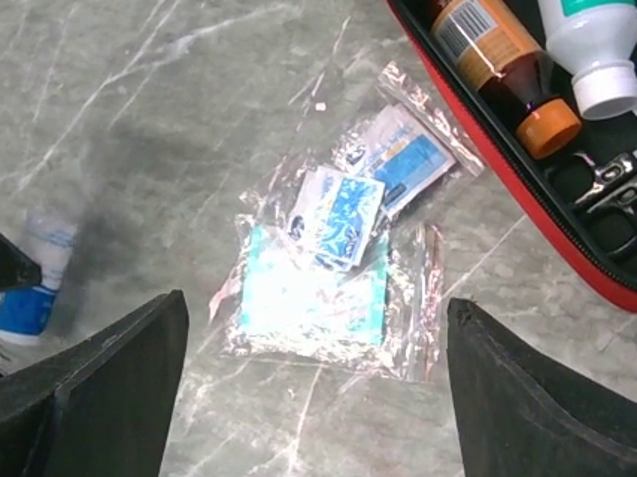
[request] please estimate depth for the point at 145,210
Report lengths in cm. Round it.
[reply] 44 cm
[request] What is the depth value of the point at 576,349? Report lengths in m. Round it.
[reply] 0.33 m
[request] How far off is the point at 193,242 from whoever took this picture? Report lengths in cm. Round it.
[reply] 43 cm
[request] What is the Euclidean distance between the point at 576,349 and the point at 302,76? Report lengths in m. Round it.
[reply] 0.23 m
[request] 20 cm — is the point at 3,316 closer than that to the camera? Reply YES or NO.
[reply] NO
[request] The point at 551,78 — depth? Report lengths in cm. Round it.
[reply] 33 cm
